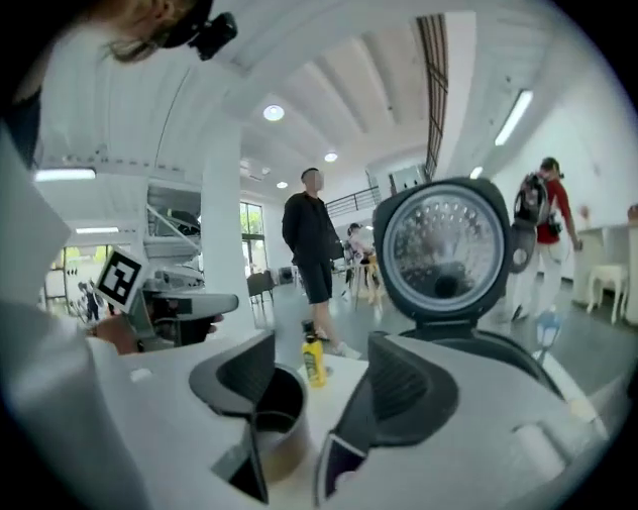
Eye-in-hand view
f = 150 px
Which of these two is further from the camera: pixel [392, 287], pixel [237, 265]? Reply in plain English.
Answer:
Pixel [237, 265] is further.
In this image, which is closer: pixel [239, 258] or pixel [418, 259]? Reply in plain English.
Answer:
Pixel [418, 259], it seems.
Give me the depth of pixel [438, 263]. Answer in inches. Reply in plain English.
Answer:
Pixel [438, 263] sits about 9.7 inches away.
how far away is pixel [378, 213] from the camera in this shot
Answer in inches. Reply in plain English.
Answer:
It's roughly 11.1 inches from the lens.
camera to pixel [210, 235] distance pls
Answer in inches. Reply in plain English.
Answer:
Roughly 35.6 inches from the viewpoint.
